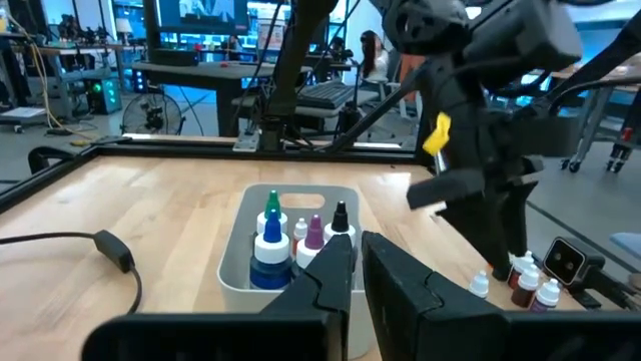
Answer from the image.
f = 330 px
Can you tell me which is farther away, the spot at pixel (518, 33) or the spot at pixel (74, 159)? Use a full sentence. Between the spot at pixel (518, 33) and the spot at pixel (74, 159), the one lying at greater depth is the spot at pixel (74, 159).
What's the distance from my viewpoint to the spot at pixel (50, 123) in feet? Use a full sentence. Seen from the camera, the spot at pixel (50, 123) lies at a depth of 10.5 ft.
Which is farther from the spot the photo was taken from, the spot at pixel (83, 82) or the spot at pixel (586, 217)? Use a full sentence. In terms of distance to the camera, between the spot at pixel (83, 82) and the spot at pixel (586, 217) the larger belongs to the spot at pixel (83, 82).
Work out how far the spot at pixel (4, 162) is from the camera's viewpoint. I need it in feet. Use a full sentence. The distance between the lens and the spot at pixel (4, 162) is 8.0 ft.
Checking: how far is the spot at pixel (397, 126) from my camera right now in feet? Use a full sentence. In camera coordinates, the spot at pixel (397, 126) has a depth of 11.6 ft.
